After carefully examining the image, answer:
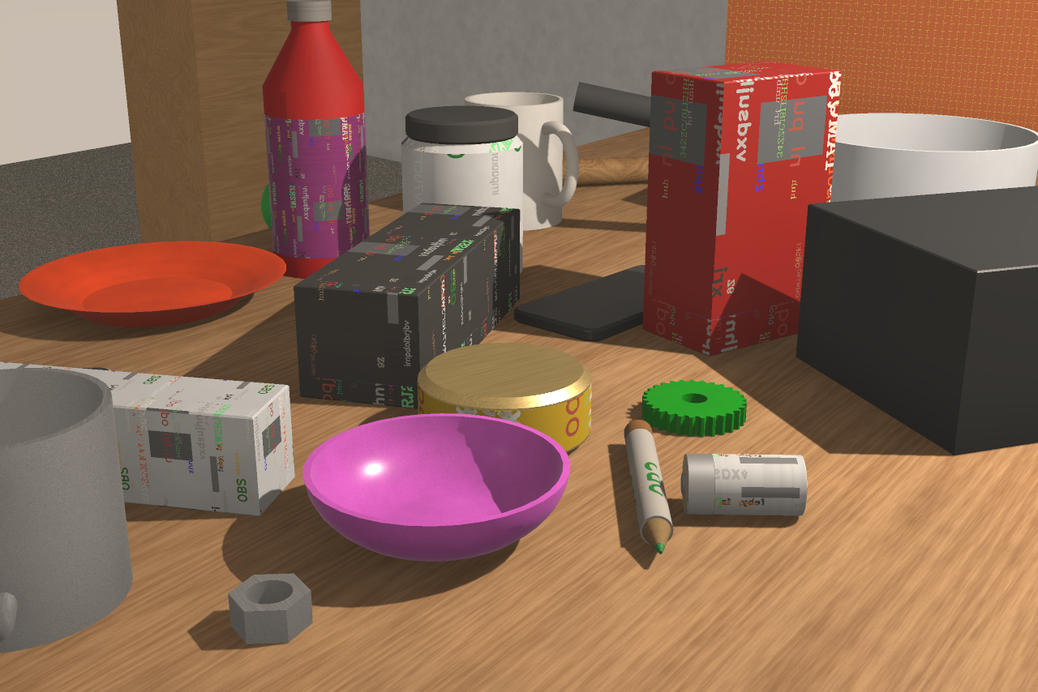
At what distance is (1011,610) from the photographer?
462 millimetres

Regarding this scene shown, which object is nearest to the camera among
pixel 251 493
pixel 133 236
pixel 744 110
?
pixel 251 493

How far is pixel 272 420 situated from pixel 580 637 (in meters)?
0.174

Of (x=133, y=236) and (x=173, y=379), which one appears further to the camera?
(x=133, y=236)

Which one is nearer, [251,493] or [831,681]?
[831,681]

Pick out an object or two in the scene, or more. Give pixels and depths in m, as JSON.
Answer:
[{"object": "phone", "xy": [590, 307], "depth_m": 0.787}, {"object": "battery", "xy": [744, 484], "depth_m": 0.520}]

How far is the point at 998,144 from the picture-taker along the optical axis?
0.942 metres

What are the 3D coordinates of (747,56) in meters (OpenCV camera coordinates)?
(0.301, -0.382, 1.636)

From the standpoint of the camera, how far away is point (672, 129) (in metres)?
0.713

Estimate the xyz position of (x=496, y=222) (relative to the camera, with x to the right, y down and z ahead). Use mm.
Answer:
(-14, -77, 773)

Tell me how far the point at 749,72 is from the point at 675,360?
171 mm

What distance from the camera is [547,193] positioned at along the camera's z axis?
1.009m

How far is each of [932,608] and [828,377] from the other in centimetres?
24.5

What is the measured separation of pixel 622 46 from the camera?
447.3 cm

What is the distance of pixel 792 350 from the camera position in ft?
2.412

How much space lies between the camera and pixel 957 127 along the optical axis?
96.7 cm

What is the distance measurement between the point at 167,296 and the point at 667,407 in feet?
1.227

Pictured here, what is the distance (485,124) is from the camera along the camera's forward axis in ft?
2.667
